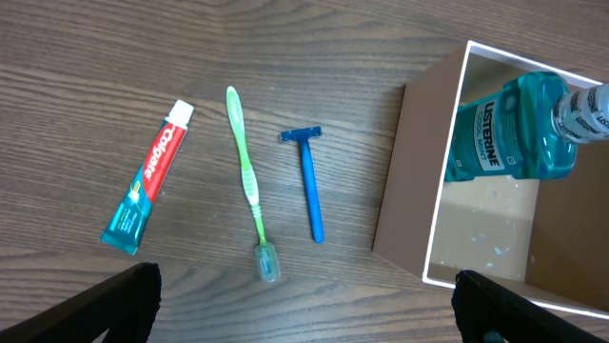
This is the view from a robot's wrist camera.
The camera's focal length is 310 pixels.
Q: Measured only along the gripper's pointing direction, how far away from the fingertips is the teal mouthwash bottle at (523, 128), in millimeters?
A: Roughly 128 mm.
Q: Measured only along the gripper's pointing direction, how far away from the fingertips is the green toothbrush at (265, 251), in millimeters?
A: Roughly 151 mm.
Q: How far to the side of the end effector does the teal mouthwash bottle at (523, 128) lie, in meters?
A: Approximately 0.148 m to the right.
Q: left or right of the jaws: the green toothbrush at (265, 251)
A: Should be left.
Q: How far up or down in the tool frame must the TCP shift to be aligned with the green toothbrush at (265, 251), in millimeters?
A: Go 116 mm down.
